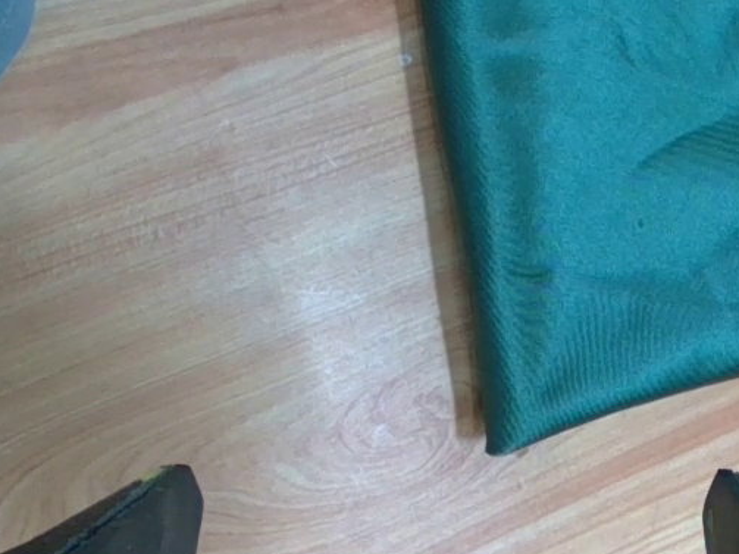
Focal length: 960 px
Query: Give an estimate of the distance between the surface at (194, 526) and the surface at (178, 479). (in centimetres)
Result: approx. 1.0 centimetres
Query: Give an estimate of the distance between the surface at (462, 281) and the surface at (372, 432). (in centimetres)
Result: approx. 4.5 centimetres
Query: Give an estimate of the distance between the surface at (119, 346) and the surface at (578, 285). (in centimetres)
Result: approx. 11.9 centimetres
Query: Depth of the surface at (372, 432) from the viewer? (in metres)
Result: approx. 0.240 metres
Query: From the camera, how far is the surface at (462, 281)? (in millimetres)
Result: approx. 247 millimetres
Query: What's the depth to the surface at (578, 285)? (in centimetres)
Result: approx. 25.5 centimetres
